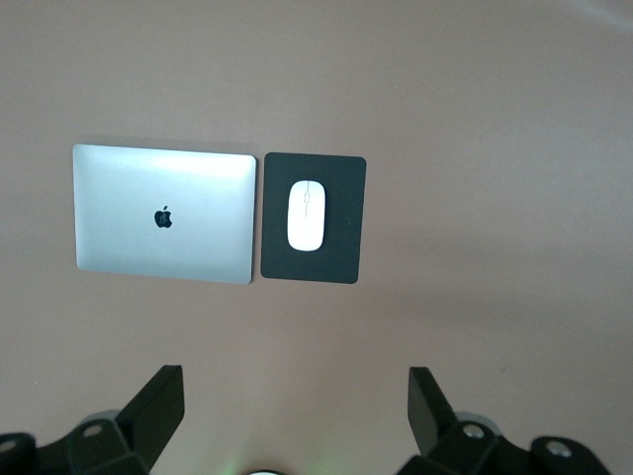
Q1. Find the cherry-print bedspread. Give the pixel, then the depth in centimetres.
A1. I'd need a view that shows the cherry-print bedspread, and this one doesn't.

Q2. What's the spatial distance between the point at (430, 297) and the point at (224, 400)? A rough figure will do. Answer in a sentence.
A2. The straight-line distance between the point at (430, 297) and the point at (224, 400) is 41 centimetres.

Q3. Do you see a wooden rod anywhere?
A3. no

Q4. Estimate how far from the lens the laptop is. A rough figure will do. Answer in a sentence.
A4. The camera is separated from the laptop by 63 centimetres.

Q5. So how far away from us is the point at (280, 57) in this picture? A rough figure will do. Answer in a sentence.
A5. The point at (280, 57) sits 59 centimetres from the camera.

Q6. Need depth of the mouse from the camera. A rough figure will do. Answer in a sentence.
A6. The distance between the lens and the mouse is 62 centimetres.

